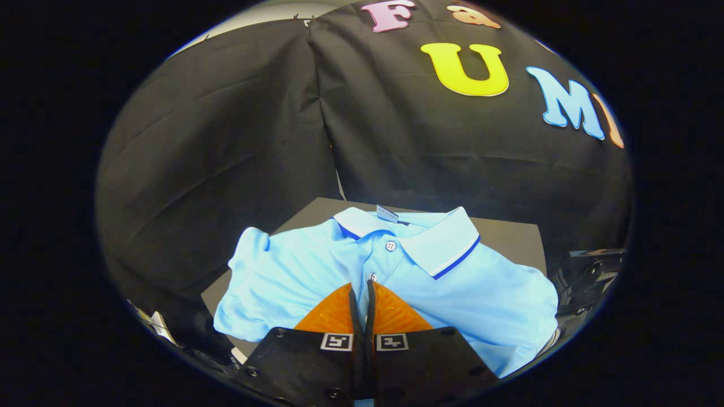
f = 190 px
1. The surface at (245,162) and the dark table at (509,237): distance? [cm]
73.4
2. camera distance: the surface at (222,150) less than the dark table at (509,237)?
No.
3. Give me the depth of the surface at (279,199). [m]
0.660
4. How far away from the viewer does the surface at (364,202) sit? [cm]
90.7
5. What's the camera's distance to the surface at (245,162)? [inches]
20.5
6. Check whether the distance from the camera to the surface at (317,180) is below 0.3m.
No.
